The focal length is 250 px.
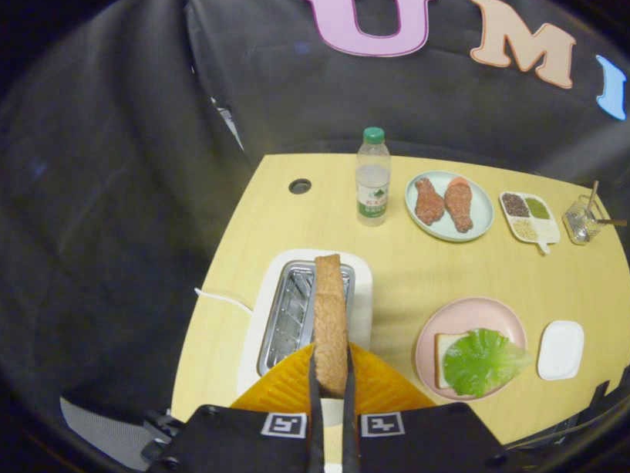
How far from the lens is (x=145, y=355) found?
0.53 meters

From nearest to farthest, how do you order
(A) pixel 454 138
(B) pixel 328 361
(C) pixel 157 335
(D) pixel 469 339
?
(B) pixel 328 361, (D) pixel 469 339, (C) pixel 157 335, (A) pixel 454 138

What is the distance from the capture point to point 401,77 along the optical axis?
525 millimetres

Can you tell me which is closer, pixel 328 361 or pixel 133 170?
pixel 328 361

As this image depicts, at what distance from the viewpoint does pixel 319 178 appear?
2.096 ft

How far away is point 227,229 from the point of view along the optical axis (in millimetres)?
570

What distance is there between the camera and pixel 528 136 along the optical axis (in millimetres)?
519

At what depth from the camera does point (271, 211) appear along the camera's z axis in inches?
23.11

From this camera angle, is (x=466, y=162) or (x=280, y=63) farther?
(x=466, y=162)

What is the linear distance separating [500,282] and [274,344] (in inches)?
16.81

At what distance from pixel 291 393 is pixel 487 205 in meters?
0.58

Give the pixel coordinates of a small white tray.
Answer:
(560, 350)

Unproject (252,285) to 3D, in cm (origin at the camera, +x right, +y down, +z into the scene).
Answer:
(-12.1, 10.6, 46.8)

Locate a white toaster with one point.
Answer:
(307, 311)

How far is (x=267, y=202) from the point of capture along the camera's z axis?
0.61 metres

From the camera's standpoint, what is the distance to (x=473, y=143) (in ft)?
2.08

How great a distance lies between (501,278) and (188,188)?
0.83 metres

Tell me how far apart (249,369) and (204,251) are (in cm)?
65.8

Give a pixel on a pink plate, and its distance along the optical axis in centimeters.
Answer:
[472, 314], 35.0 centimeters

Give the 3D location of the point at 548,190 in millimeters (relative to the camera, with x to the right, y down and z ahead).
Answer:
(700, -173, 508)
